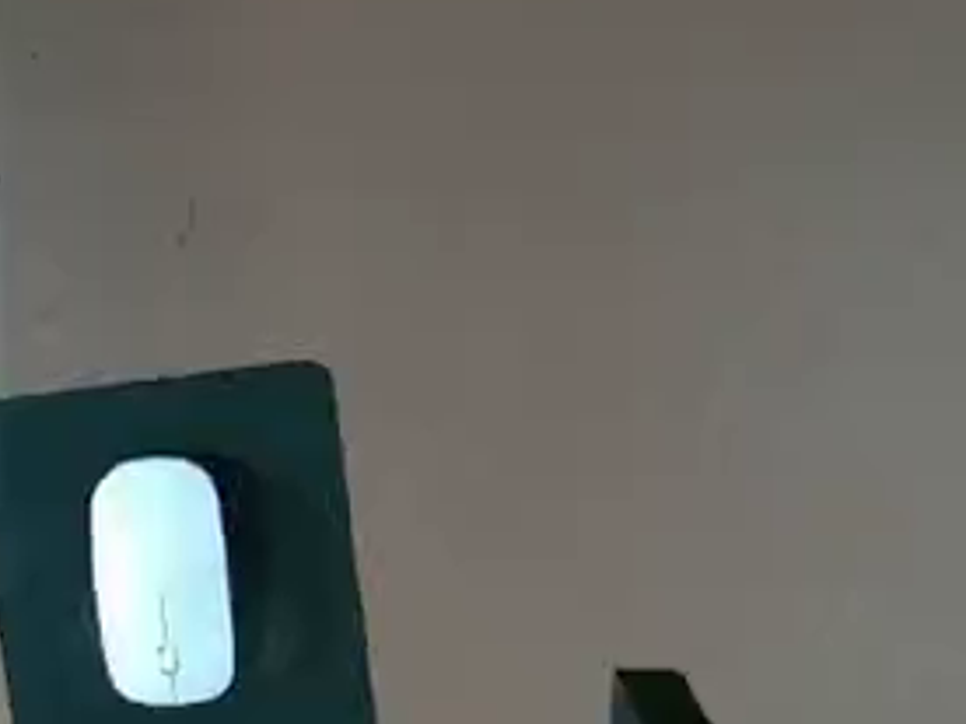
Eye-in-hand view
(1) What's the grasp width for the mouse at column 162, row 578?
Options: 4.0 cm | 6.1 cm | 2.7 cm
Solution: 6.1 cm
